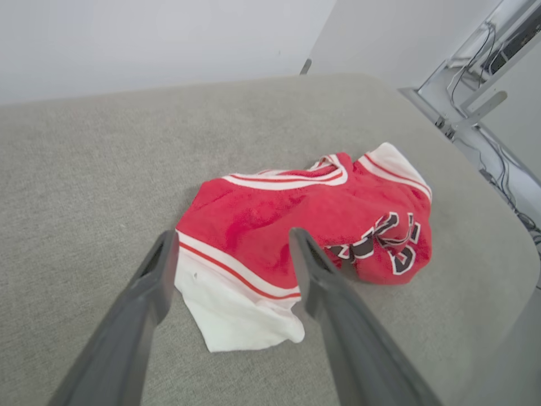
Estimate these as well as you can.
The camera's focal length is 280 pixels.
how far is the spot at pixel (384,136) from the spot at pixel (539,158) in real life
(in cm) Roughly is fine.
Approx. 127 cm.
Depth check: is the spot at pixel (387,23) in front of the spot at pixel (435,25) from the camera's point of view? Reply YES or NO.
YES.
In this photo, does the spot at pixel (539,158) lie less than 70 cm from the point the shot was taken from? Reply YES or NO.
NO.
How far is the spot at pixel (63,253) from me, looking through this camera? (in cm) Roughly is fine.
Approx. 20 cm.
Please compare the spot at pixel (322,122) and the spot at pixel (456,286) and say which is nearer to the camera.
The spot at pixel (456,286).
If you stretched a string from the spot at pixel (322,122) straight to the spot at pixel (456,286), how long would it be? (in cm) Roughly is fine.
Approx. 27 cm.
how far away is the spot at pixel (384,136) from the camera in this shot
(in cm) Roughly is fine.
Approx. 46 cm.
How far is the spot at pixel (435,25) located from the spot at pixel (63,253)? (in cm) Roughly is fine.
Approx. 140 cm.
